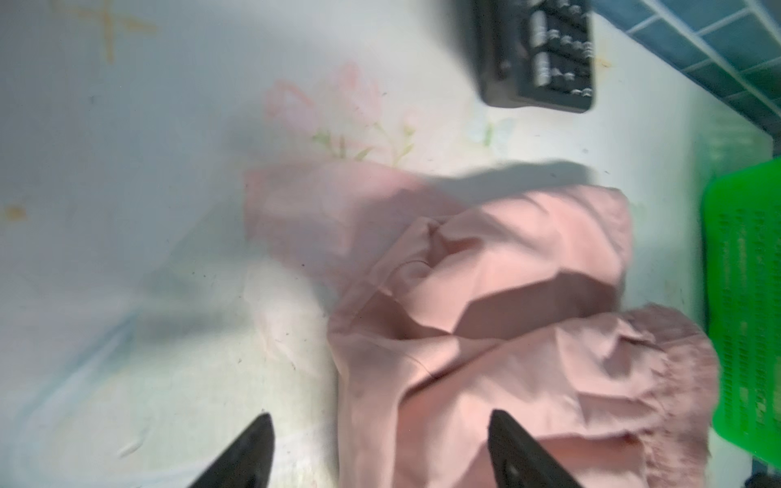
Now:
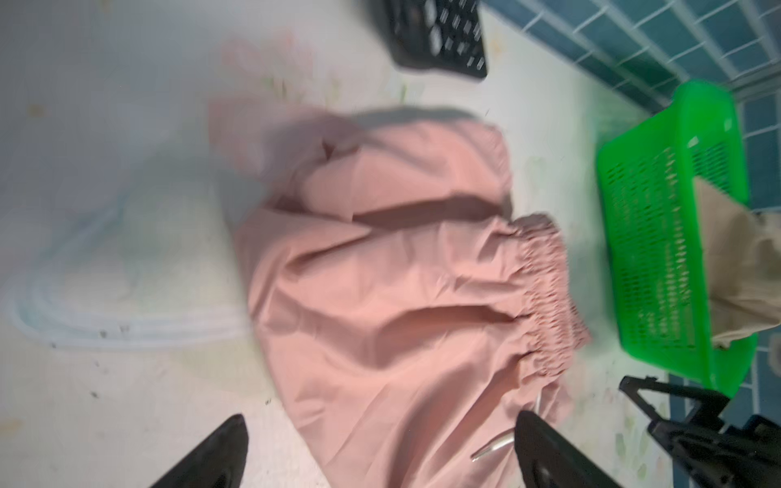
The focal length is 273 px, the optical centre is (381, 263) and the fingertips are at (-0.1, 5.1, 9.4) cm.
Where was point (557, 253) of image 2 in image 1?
[702, 367]
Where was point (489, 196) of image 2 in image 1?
[602, 275]
